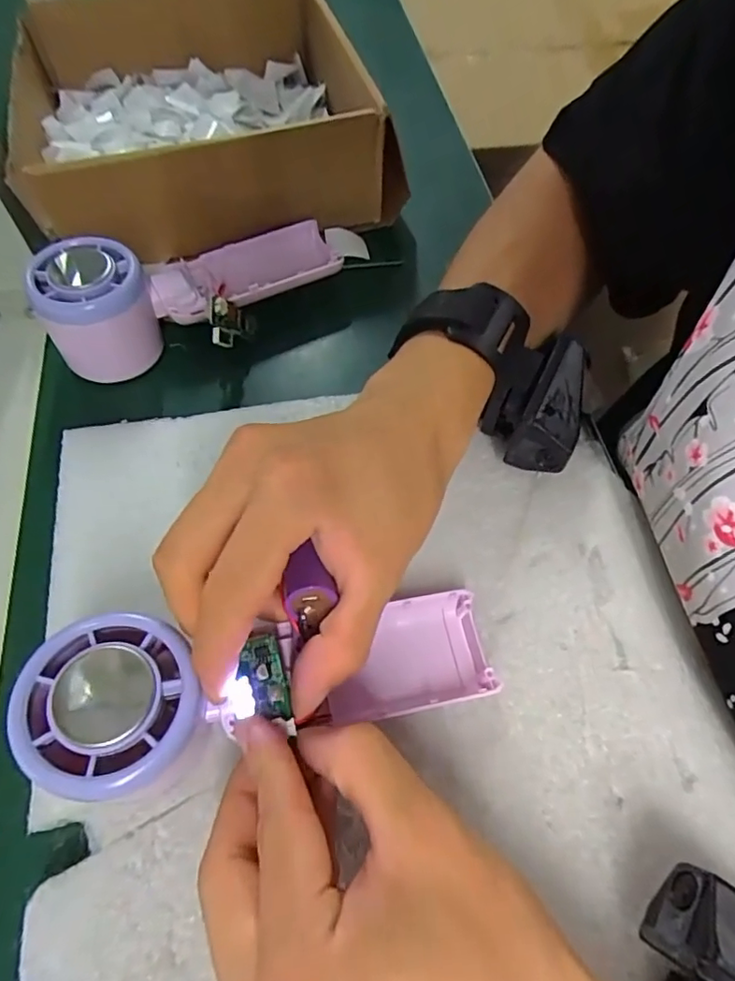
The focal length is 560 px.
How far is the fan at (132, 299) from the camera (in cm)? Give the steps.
Opposite edges: (25, 280), (366, 258)
Physical size ~ 19.3 cm
Size in the image = sqrt((366 - 25)**2 + (280 - 258)**2) = 342 px
Depth = focal length * physical size / size in the image = 560 * 19.3 / 342 = 31.6 cm
